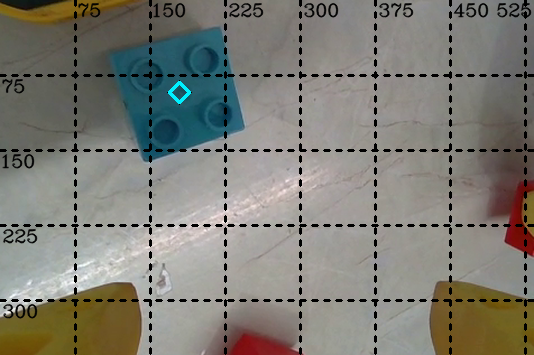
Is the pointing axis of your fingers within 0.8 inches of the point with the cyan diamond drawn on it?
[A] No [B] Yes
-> [A] No
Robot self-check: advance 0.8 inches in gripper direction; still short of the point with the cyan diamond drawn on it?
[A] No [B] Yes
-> [B] Yes
